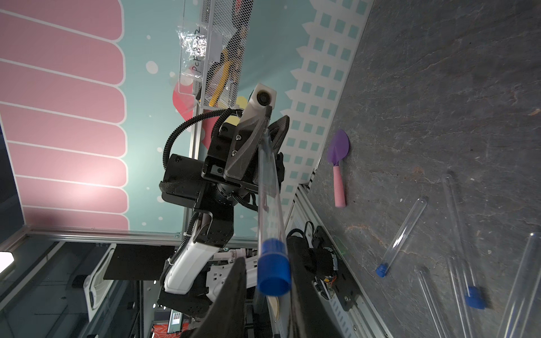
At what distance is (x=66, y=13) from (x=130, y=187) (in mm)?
465

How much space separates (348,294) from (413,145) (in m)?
0.33

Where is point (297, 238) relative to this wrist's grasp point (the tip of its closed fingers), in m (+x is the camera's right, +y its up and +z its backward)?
(0.080, -0.132, -0.399)

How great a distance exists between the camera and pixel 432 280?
290 mm

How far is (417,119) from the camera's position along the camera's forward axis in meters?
0.35

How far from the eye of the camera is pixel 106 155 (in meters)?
0.60

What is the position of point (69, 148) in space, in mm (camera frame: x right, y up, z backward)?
(-603, 43, -578)

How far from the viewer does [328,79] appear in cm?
63.5

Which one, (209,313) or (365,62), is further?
(365,62)

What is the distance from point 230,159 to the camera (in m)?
0.21

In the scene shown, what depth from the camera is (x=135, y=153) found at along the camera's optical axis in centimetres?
61.8

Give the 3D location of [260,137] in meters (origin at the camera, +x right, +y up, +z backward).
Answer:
(-0.006, 0.025, -0.194)

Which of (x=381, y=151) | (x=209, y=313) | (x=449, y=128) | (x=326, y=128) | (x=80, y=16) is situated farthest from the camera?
(x=326, y=128)

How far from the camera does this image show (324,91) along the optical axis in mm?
649

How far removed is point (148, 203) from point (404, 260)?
0.77 m

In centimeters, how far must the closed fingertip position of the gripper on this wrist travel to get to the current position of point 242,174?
12.4

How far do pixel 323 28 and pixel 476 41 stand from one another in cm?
39.0

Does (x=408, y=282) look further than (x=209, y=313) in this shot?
Yes

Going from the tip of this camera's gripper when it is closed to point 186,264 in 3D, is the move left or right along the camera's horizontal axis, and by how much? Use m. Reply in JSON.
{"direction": "left", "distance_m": 0.153}

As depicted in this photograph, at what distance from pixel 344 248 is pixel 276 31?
0.59 m

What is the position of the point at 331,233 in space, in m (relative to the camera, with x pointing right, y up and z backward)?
(0.186, -0.185, -0.541)

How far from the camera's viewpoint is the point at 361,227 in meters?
0.44

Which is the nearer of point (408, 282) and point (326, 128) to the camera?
point (408, 282)

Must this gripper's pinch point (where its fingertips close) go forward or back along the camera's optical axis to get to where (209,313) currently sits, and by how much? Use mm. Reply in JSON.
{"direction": "back", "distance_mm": 30}

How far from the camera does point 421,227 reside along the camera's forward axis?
315 mm

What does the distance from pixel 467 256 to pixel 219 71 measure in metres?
0.53

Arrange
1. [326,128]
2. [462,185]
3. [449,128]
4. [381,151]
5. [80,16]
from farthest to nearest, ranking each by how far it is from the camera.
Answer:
1. [326,128]
2. [80,16]
3. [381,151]
4. [449,128]
5. [462,185]
